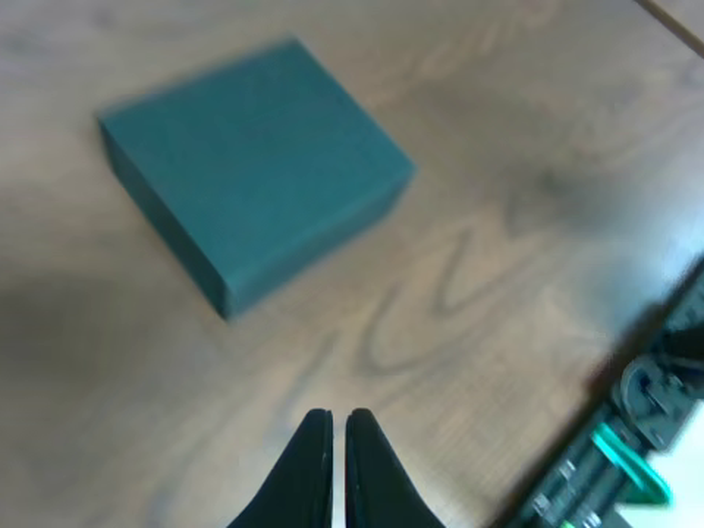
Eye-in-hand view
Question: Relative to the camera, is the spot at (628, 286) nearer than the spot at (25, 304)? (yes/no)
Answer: No.

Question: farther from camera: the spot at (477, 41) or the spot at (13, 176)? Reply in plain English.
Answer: The spot at (477, 41) is farther.

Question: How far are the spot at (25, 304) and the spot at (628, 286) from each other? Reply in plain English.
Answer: It's about 596 millimeters.

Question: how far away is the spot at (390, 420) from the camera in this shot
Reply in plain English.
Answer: About 407 millimeters.

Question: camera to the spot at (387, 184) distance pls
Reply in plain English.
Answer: It's 412 millimeters away.

